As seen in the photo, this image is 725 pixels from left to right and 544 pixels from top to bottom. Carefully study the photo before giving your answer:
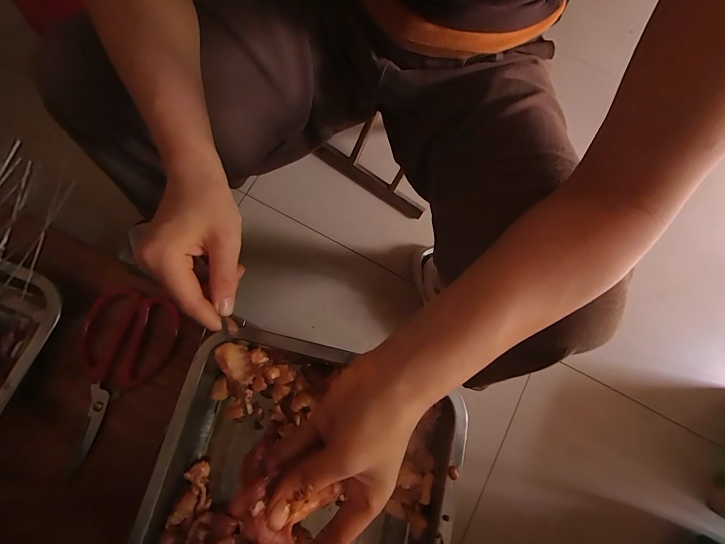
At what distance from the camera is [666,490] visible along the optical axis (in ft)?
2.38

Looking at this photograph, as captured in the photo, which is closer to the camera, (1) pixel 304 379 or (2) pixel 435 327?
(2) pixel 435 327

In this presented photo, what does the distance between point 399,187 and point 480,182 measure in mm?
412

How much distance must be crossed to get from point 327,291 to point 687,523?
0.91 metres

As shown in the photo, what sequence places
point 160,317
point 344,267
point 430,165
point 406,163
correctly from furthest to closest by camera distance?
point 344,267, point 406,163, point 430,165, point 160,317

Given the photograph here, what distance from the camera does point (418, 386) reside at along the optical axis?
208 millimetres

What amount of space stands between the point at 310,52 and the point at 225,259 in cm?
32.5

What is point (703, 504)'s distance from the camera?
2.252ft

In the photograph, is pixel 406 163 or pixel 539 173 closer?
pixel 539 173

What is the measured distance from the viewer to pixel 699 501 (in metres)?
0.69

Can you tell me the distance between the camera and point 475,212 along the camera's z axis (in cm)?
40.0

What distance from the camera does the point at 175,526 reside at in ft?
0.93

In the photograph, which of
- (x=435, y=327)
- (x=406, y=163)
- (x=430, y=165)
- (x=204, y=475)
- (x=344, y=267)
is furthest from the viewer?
(x=344, y=267)

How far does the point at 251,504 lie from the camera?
0.19m

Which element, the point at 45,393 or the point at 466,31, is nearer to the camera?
the point at 45,393

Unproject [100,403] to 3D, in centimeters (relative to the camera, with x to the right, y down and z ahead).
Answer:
(-26.0, 13.1, 32.0)

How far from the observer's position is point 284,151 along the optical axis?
1.794 ft

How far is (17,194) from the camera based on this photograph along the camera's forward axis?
1.058 feet

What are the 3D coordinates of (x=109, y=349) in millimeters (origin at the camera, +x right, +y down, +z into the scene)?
(-262, 81, 333)

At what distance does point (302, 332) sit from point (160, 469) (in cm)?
46.6

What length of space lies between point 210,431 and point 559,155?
0.45 metres

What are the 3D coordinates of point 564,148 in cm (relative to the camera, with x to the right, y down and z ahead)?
(20.8, -12.7, 33.0)

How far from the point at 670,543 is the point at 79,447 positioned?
106.4 cm
